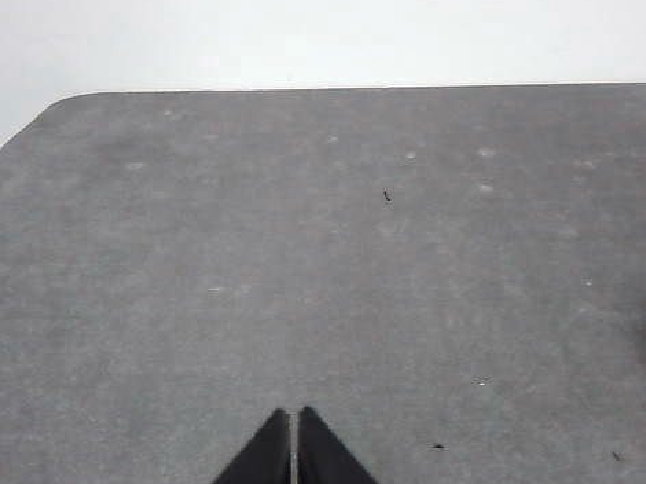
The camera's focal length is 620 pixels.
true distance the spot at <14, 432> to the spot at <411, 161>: 15 in
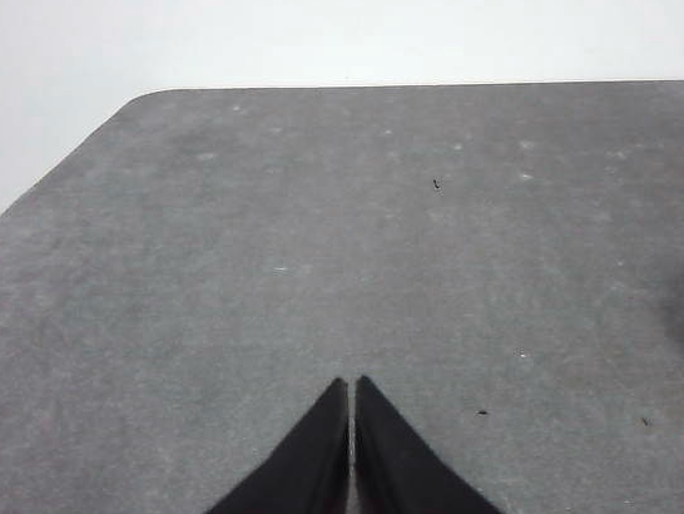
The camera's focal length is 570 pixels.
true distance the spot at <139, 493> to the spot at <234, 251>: 7 in
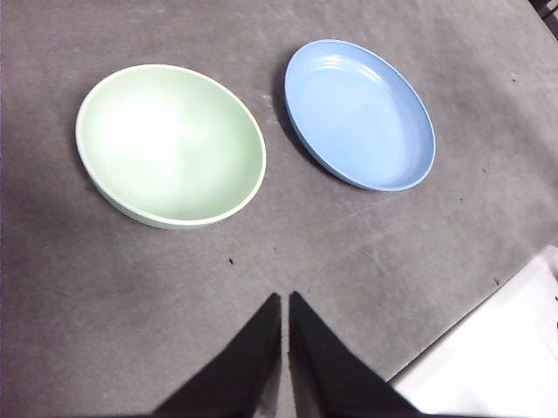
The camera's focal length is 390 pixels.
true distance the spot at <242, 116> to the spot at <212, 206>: 3 in
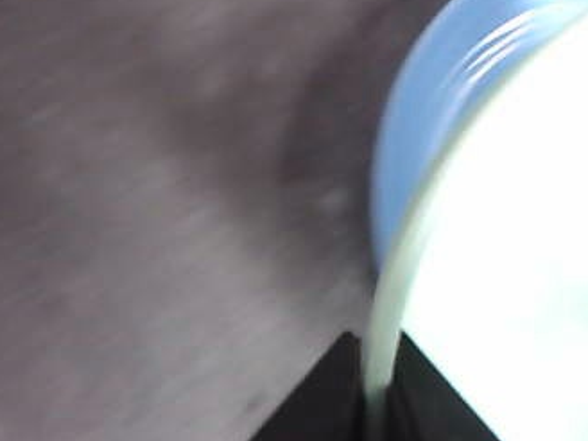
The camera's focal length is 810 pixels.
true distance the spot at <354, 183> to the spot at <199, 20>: 3 in
